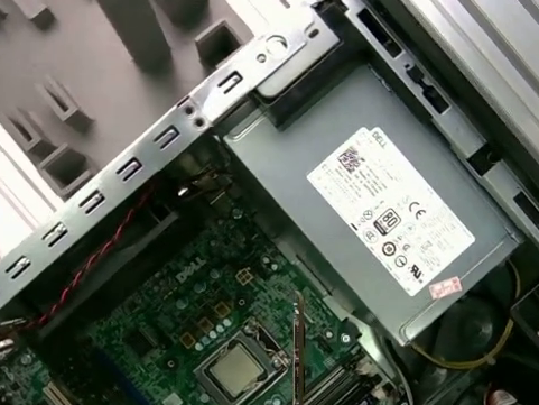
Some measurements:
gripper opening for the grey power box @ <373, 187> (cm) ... 8.0
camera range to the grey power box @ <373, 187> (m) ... 0.215
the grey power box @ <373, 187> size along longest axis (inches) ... 4.6
